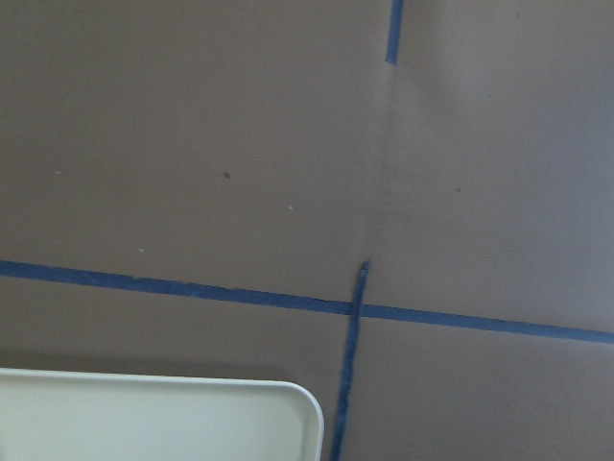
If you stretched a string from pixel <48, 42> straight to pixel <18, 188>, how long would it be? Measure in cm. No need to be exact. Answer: about 10cm
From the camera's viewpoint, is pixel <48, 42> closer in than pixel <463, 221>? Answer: yes
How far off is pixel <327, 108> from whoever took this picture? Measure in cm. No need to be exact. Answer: about 36cm
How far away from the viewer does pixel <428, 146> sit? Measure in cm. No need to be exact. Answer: about 38cm
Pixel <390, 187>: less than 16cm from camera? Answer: no
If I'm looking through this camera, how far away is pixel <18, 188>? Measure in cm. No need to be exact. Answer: about 30cm
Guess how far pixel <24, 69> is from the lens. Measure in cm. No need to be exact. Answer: about 30cm
